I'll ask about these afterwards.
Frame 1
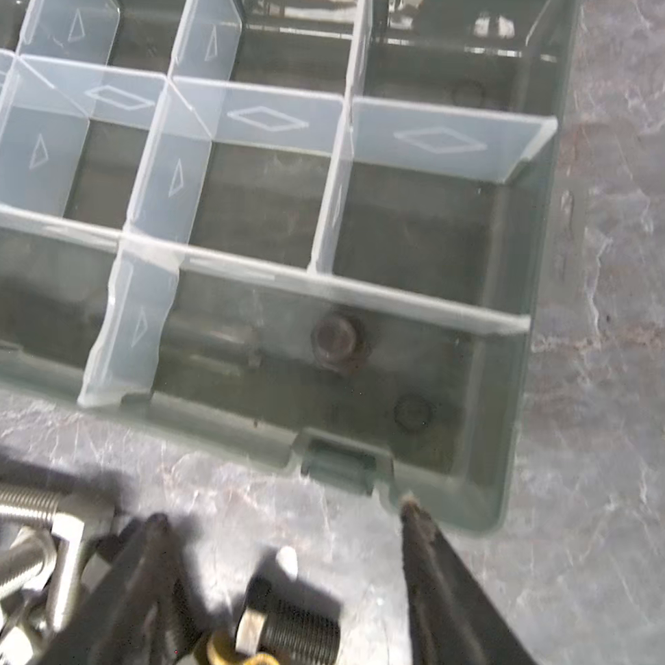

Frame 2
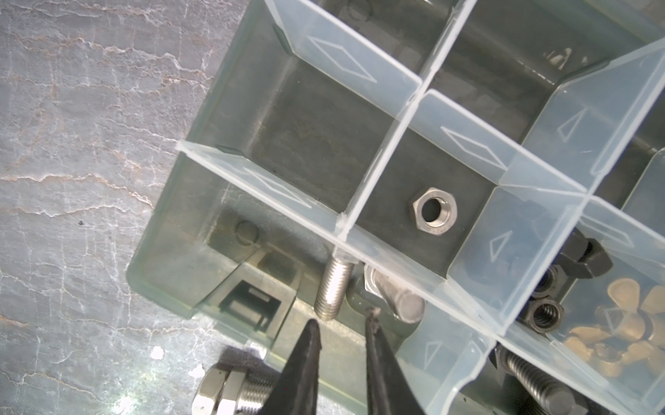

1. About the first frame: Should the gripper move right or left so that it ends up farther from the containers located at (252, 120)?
right
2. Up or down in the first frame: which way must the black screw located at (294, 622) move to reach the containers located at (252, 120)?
up
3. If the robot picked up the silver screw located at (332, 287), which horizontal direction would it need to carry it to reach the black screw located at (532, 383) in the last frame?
right
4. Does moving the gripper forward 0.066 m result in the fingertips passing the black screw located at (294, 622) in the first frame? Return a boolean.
true
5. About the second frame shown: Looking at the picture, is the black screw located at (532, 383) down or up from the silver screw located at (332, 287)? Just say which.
down
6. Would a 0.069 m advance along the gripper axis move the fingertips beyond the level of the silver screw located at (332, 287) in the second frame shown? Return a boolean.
true
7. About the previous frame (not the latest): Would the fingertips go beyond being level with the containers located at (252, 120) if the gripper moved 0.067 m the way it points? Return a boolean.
false
